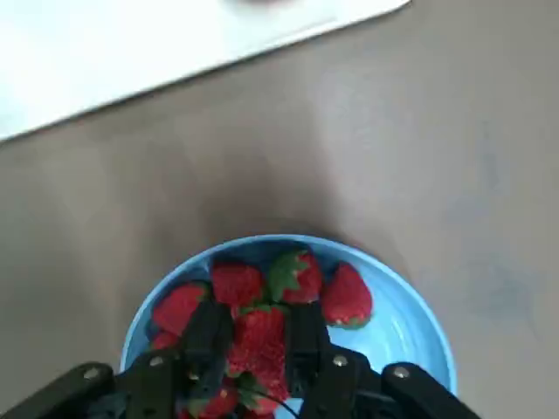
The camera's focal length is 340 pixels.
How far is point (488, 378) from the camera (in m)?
0.217
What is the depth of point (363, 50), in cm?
18.8
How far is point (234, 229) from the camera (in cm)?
20.9
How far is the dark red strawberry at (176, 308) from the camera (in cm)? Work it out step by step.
Actual size ~ 3.3 cm
Edge pixels: (162, 328), (197, 281)
Apparent size = sqrt((197 - 162)**2 + (328 - 281)**2) = 59 px
Depth = focal length * actual size / apparent size = 340 * 3.3 / 59 = 19.0 cm
